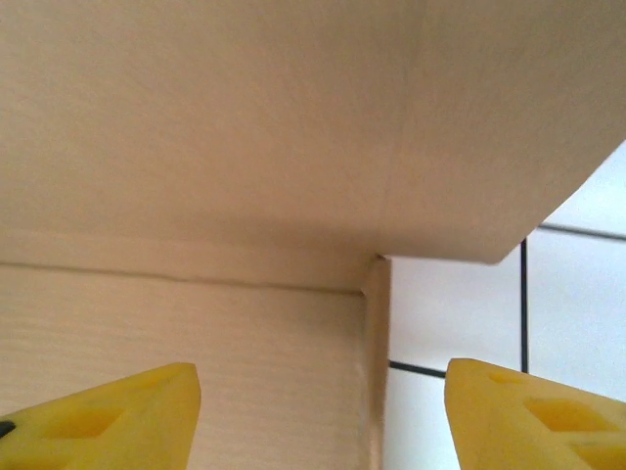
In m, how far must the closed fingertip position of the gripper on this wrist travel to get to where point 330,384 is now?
0.125

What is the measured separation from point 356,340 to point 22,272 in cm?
21.8

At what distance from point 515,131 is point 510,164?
0.013 m

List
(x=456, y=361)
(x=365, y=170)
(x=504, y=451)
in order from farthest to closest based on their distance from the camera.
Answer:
(x=365, y=170), (x=456, y=361), (x=504, y=451)

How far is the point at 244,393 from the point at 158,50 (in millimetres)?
178

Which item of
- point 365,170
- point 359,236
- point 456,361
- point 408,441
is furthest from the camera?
point 408,441

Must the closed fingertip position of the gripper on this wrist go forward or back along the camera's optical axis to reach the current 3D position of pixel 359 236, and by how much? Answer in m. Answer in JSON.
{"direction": "forward", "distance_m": 0.064}

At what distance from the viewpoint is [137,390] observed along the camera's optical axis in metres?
0.076

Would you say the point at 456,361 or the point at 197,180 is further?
the point at 197,180

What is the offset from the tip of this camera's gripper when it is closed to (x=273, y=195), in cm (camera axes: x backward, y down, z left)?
(-4.3, -5.0, 1.6)

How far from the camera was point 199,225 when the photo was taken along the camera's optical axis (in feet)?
0.555

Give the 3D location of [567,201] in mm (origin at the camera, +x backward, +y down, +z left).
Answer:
(-245, -24, -164)

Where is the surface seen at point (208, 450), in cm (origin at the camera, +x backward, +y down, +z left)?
(-20.0, 11.0, 5.4)

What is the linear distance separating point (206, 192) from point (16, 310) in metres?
0.187

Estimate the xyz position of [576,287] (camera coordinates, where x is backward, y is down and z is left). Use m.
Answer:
(-0.222, 0.028, -0.153)

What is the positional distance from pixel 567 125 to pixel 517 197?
0.031 m

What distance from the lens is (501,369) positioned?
8.2 cm

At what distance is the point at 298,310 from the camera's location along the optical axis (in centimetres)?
22.7

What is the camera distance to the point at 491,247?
14.6 centimetres

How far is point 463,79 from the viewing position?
0.079m

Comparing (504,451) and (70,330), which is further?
(70,330)

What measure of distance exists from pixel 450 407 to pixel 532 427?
0.031 metres

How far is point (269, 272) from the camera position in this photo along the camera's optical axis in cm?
21.5

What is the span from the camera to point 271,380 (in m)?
0.212

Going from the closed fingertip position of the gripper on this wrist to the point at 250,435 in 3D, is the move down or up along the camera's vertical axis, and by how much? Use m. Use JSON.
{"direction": "down", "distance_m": 0.068}

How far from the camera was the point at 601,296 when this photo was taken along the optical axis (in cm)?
21.9
